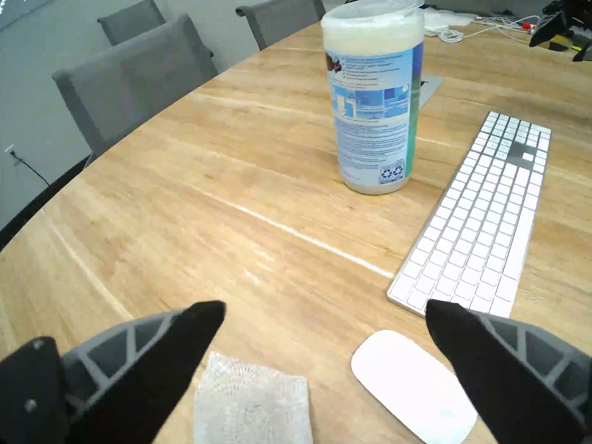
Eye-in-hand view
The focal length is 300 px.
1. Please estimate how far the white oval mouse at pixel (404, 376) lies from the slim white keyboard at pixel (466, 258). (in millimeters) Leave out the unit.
147
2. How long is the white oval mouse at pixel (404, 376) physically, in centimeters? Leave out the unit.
11.2
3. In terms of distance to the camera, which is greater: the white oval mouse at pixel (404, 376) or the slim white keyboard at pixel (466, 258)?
slim white keyboard
